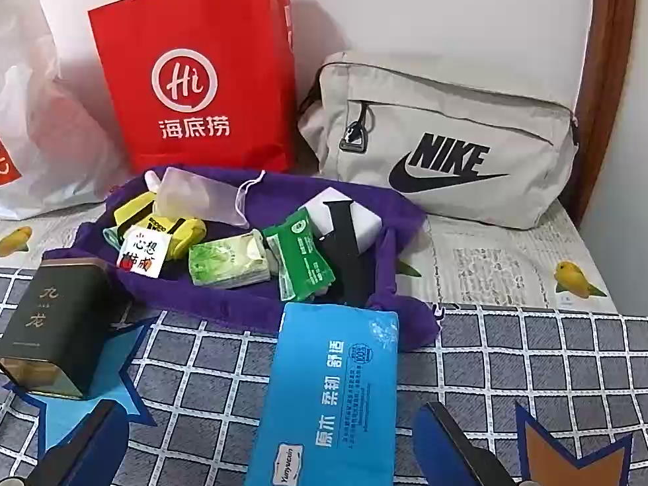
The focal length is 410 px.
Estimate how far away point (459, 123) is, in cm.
40.2
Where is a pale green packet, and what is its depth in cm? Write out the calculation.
Pixel: (235, 262)
Endpoints: (190, 272), (266, 253)
Size in pixels = sqrt((266 - 190)^2 + (272 - 253)^2) = 78 px
Real size ≈ 7.6 cm
Distance = focal length * real size / size in pixels = 410 * 7.6 / 78 = 39.9 cm
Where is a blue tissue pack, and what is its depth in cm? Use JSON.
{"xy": [323, 456], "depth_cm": 22.4}
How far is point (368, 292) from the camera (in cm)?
37.9
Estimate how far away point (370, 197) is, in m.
0.450
